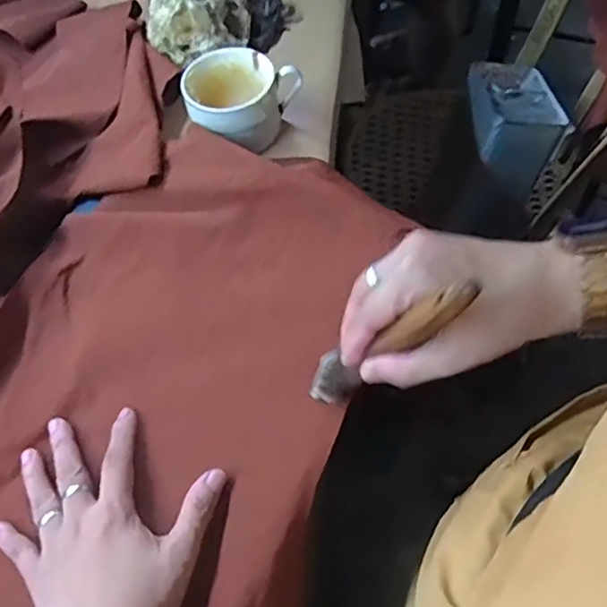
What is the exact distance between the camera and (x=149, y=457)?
1.369 feet

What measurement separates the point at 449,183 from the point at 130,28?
600 mm

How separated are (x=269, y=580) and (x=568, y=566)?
0.229 metres

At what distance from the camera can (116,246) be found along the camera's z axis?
0.499 metres

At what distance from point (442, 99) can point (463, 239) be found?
837 millimetres

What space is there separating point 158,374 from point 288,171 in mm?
198

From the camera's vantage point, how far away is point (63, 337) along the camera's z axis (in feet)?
1.528

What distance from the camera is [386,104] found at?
3.637 ft

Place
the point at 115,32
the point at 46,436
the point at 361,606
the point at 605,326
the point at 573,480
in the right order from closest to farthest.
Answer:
1. the point at 573,480
2. the point at 605,326
3. the point at 46,436
4. the point at 115,32
5. the point at 361,606

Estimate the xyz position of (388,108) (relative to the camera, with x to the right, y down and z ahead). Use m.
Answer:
(0.152, -0.351, 1.107)

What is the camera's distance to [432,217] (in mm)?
1032

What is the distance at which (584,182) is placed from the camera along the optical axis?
94.4cm

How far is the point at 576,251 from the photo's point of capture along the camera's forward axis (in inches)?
12.52

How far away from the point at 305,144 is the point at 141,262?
201 millimetres

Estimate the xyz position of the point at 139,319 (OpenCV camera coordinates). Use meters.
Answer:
(-0.127, 0.012, 0.475)

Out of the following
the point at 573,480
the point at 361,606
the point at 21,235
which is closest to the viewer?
the point at 573,480

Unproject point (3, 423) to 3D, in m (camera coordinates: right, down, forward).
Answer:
(-0.208, 0.083, 0.426)

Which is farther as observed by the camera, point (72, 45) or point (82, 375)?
point (72, 45)

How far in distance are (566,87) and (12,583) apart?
156.2cm

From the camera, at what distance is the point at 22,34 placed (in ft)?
2.192

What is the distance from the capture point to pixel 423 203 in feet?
3.393

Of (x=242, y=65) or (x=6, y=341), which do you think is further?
(x=242, y=65)

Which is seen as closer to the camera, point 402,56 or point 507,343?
point 507,343
